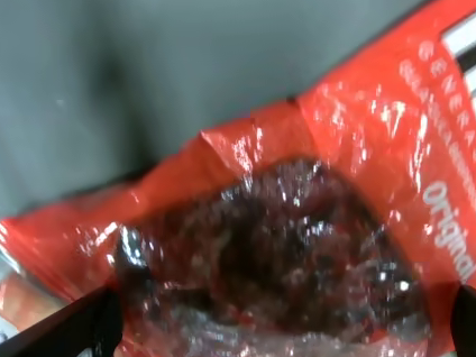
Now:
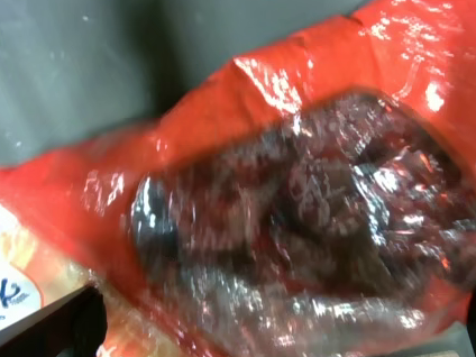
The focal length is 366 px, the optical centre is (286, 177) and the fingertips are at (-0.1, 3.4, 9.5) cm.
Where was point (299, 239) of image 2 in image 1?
[252, 282]
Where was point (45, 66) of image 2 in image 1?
[24, 141]
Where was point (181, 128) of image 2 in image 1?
[155, 186]
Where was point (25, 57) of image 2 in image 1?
[5, 136]
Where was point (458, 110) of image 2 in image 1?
[374, 174]
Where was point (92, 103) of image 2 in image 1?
[66, 171]
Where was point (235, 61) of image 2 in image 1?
[201, 134]
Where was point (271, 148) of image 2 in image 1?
[228, 203]
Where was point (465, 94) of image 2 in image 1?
[377, 158]
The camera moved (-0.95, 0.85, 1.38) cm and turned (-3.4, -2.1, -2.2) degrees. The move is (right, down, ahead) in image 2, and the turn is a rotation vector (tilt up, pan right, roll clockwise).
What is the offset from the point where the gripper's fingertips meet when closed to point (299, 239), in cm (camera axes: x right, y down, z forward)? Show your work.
Same point in image 1: (252, 282)
Lens distortion: small
Corrected for the turn = (252, 282) rotated by (3.4, 2.1, 2.2) degrees = (262, 258)
Shift in x = 262 - 299 = -37 px
Pixels from centre = 262 - 286 = -24 px
Depth = (focal length × move right - pixels from centre × move ahead) / shift = (366 × (-0.95) - (-24) × 1.38) / (-37) = (-347.7 - (-33.12)) / (-37) = -314.58 / (-37) = 8.5 cm
Right of the camera = (x - centre x) × depth / focal length = (299 - 286) × 8.5 / 366 = 0.3 cm
Down from the camera = (y - centre y) × depth / focal length = (239 - 177) × 8.5 / 366 = 1.4 cm
Offset = (right, down, depth) - fingertips = (0.3, 1.4, 8.5) - (-0.1, 3.4, 9.5) = (0.4, -2.0, -1.0) cm
If I closed now, would that point be between the fingertips? no
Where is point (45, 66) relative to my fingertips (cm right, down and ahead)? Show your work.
Same point in image 1: (24, 141)
Lens distortion: small
Corrected for the turn = (24, 141) rotated by (3.4, 2.1, 2.2) degrees = (44, 110)
Shift in y = 110 - 66 = 44 px
Pixels from centre = 110 - 177 = -67 px
Depth = (focal length × move down - pixels from centre × move ahead) / shift = (366 × 0.85 - (-67) × 1.38) / 44 = (311.1 - (-92.46)) / 44 = 403.56 / 44 = 9.2 cm
Right of the camera = (x - centre x) × depth / focal length = (45 - 286) × 9.2 / 366 = -6.1 cm
Down from the camera = (y - centre y) × depth / focal length = (66 - 177) × 9.2 / 366 = -2.8 cm
Offset = (right, down, depth) - fingertips = (-6.1, -2.8, 9.2) - (-0.1, 3.4, 9.5) = (-6.0, -6.2, -0.3) cm
If I closed now, would that point be between the fingertips? no
